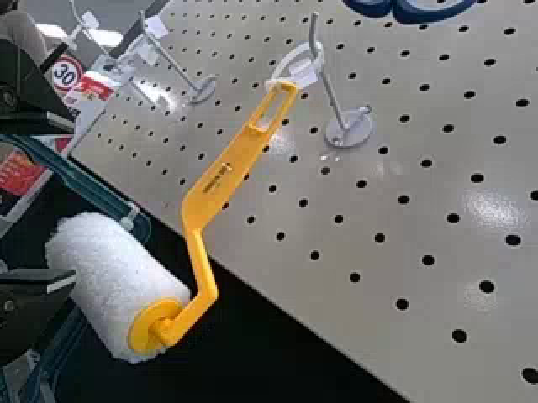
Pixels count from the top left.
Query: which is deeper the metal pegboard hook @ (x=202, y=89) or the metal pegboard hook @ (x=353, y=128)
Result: metal pegboard hook @ (x=202, y=89)
